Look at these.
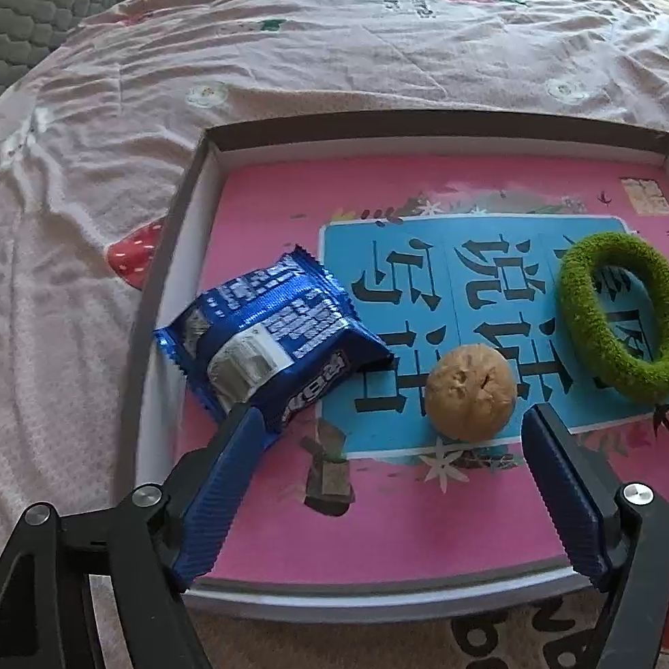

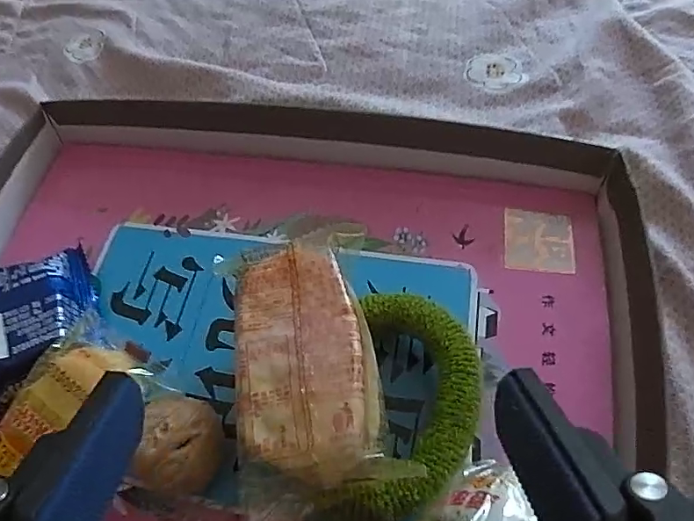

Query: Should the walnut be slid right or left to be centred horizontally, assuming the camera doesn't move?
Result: Right
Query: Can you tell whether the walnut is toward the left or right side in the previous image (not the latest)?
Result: Right
